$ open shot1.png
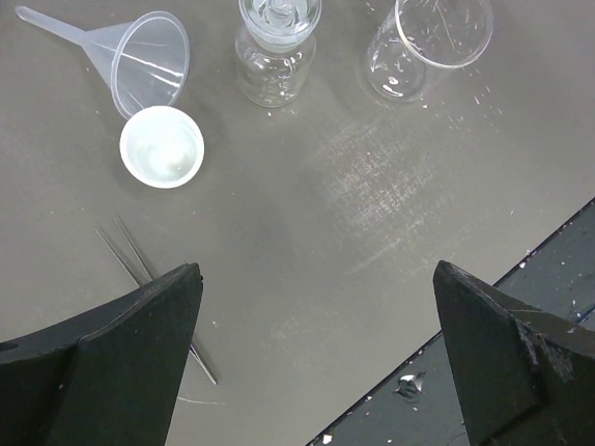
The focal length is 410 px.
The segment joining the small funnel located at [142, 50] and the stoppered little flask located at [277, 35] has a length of 9.4 cm.
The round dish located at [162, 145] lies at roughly 23.6 cm from the camera.
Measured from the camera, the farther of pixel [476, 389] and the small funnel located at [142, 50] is the small funnel located at [142, 50].
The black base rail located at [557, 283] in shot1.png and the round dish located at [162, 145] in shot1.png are 29.2 cm apart.
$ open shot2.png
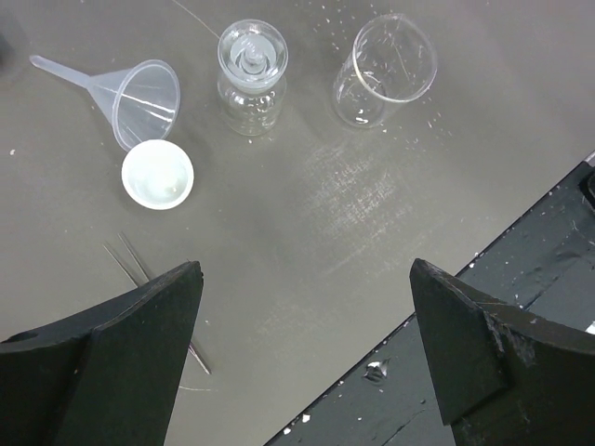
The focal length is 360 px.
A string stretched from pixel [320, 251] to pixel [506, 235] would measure 16.7 cm.
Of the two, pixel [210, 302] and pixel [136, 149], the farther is pixel [210, 302].
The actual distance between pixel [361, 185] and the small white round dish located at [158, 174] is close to 15.5 cm.
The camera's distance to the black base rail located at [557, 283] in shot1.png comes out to 29.3 cm.
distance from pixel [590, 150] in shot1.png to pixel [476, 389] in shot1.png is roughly 28.5 cm
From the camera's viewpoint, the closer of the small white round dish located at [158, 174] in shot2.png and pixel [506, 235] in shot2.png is the small white round dish located at [158, 174] in shot2.png.
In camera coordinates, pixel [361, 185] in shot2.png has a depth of 29.8 cm.
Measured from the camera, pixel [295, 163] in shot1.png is 27.4 cm away.
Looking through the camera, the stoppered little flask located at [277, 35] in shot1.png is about 18.7 cm away.
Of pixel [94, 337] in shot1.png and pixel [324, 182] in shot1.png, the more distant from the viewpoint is pixel [324, 182] in shot1.png.
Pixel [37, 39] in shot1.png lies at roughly 25.7 cm from the camera.
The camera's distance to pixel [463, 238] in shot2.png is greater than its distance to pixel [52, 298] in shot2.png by 5.4 cm.
